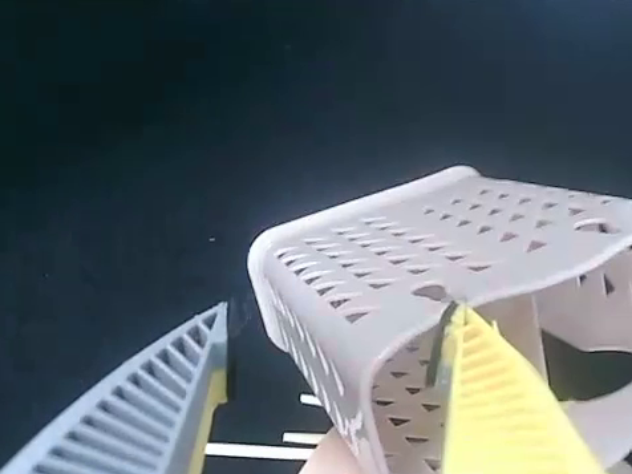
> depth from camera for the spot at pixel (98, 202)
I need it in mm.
Estimated at 353 millimeters.
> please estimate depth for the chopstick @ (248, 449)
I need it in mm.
Around 319 millimeters.
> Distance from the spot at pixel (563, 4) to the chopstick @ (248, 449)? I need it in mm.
Approximately 377 millimeters.
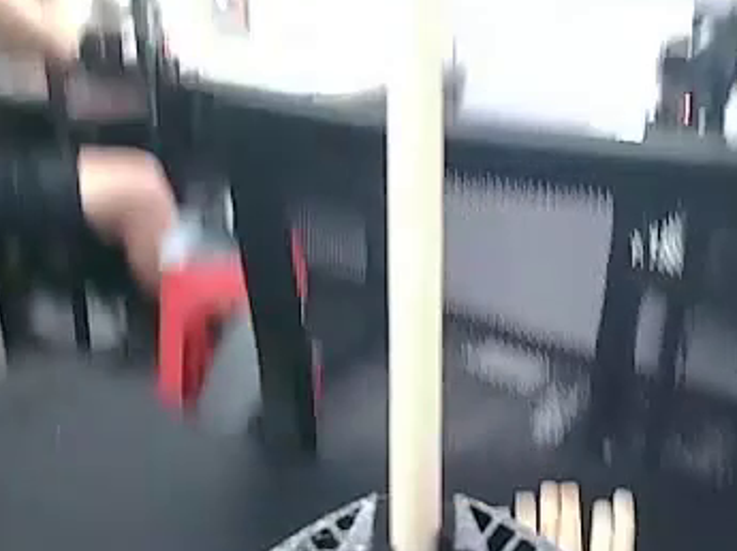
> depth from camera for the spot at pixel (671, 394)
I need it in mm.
Estimated at 575 millimeters.
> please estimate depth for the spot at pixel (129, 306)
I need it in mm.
Around 2290 millimeters.
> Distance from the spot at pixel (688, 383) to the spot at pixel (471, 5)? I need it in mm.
Approximately 2117 millimeters.
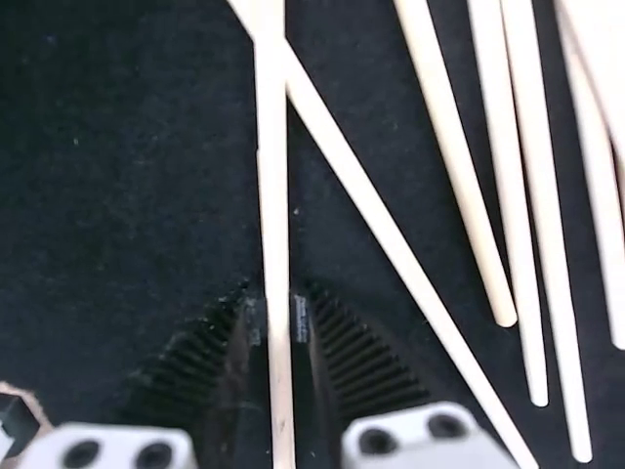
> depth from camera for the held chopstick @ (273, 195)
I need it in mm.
Estimated at 106 millimeters.
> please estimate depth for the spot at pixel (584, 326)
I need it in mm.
Around 130 millimeters.
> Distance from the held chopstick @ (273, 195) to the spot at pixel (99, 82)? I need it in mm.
Approximately 45 millimeters.
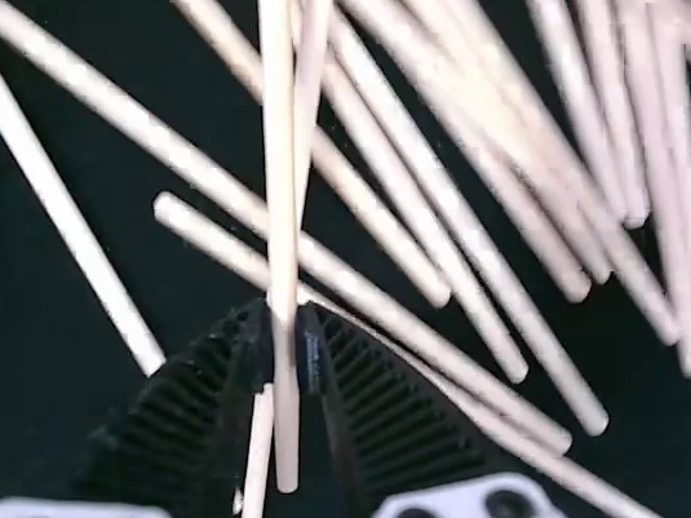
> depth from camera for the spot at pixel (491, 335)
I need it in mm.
Estimated at 164 millimeters.
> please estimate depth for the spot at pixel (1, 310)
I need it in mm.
Around 142 millimeters.
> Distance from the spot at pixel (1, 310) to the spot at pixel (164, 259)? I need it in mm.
Approximately 41 millimeters.
